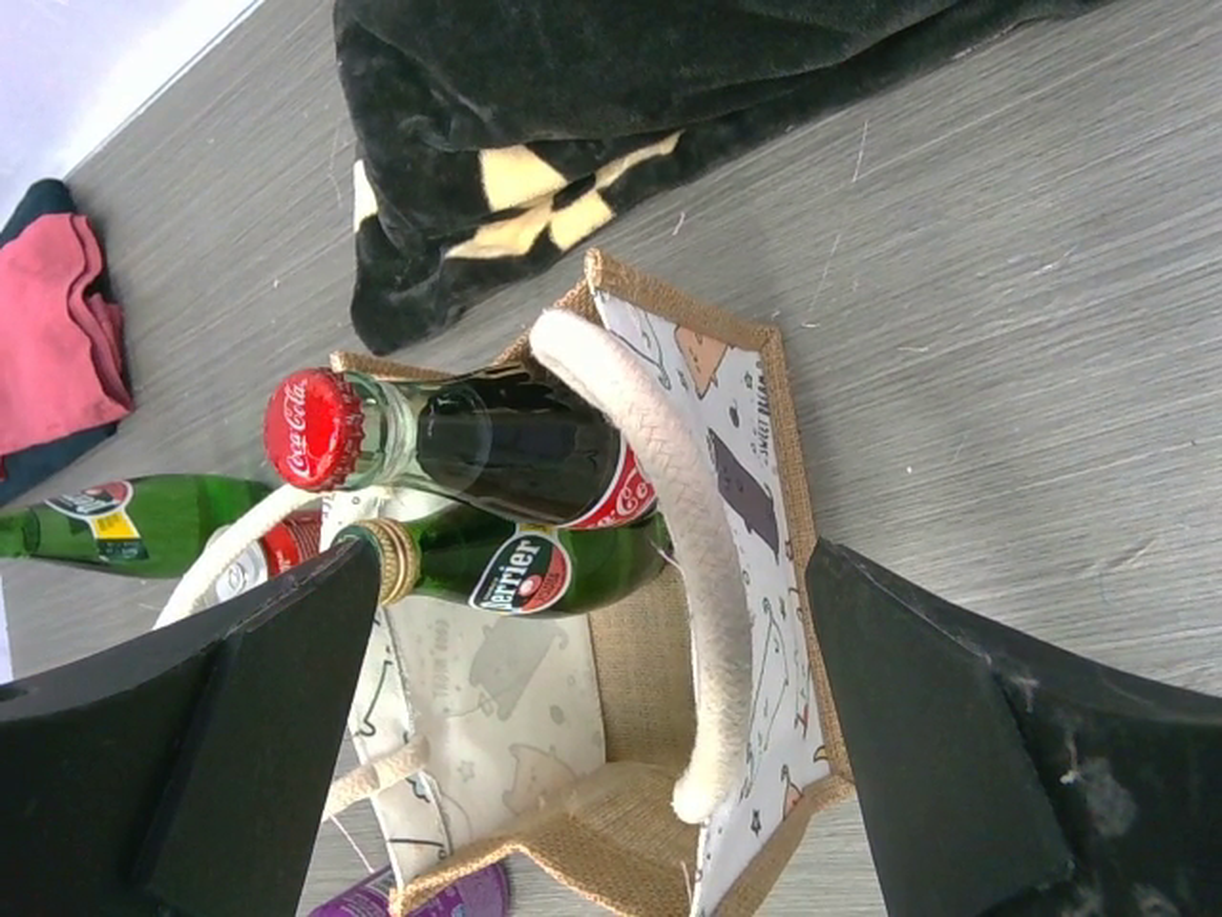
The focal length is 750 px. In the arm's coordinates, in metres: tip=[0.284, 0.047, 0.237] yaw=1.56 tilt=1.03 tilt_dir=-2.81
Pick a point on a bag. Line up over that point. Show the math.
Bag: at (749, 440)
Where the gripper would land: (839, 534)
Offset right in the picture: about -0.024 m
Offset up in the picture: about 0.040 m
Picture right, in the arm's axes = (cos(yaw), sin(yaw)) = (cos(1.56), sin(1.56)) = (0.011, 1.000)
Picture up, in the arm's axes = (-sin(yaw), cos(yaw)) = (-1.000, 0.011)
Move = offset right * picture right + offset up * picture up = -0.024 * (0.011, 1.000) + 0.040 * (-1.000, 0.011) = (-0.040, -0.024) m
Target = tip + move = (0.284, 0.047) + (-0.040, -0.024) = (0.244, 0.023) m
Length of the move = sqrt((-0.040)^2 + (-0.024)^2) = 0.047 m
Lined up already (within 0.02 m)? 0.047 >= 0.02, so no
